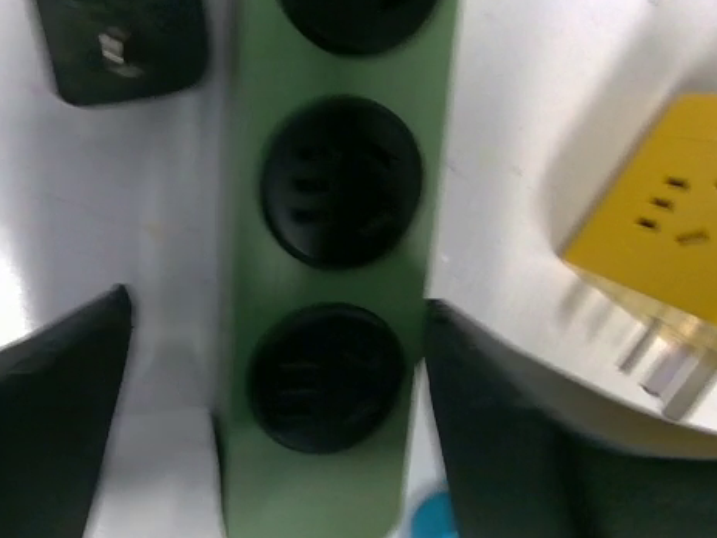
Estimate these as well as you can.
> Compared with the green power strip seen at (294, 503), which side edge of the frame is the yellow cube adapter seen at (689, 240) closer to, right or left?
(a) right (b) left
a
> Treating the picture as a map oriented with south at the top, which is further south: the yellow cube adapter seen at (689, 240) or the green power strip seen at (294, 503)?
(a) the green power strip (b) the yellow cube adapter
b
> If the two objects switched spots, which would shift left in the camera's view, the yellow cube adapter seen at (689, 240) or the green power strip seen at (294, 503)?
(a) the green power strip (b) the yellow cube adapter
b
